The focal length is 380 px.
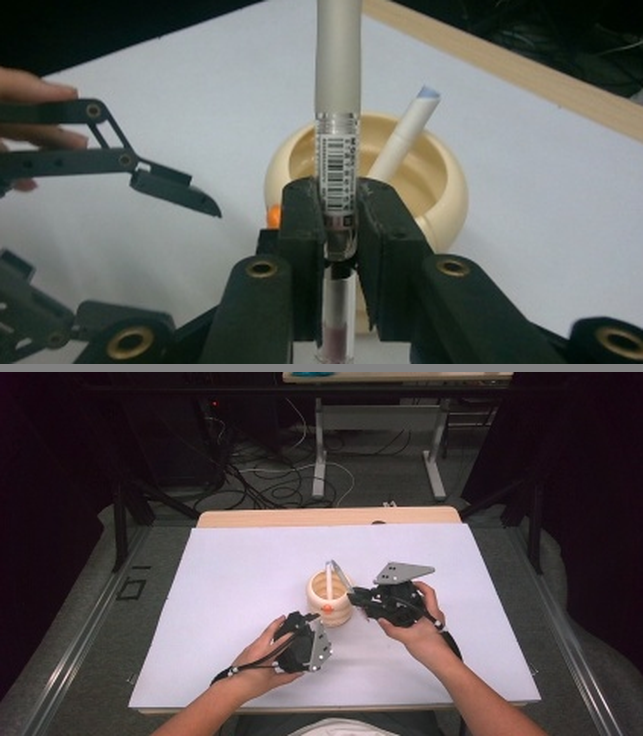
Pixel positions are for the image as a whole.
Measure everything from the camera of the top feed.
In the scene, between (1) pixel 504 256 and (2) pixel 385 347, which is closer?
(2) pixel 385 347

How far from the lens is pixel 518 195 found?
11.97 inches

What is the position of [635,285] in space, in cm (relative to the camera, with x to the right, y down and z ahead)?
(20.2, 6.7, 25.3)

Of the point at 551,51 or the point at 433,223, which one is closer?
the point at 433,223

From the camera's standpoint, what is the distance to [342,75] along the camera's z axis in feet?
0.30

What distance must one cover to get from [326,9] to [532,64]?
1.526 ft

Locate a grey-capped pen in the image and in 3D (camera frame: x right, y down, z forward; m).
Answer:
(338, 102), at (0.004, -0.019, 0.092)

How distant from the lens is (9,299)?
13.5 cm

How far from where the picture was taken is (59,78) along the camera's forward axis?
41.0cm

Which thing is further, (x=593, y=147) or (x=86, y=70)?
(x=86, y=70)

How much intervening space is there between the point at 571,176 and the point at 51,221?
16.34 inches

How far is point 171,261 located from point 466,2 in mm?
1766

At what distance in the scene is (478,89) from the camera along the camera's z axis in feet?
1.32

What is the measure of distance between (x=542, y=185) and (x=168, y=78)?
37.8 centimetres

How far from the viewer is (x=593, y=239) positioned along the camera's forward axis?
276 mm

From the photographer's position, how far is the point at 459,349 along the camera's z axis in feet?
0.18

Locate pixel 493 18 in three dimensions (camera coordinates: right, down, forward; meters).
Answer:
(0.746, -0.711, 1.686)

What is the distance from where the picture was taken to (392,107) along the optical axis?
38.3 centimetres
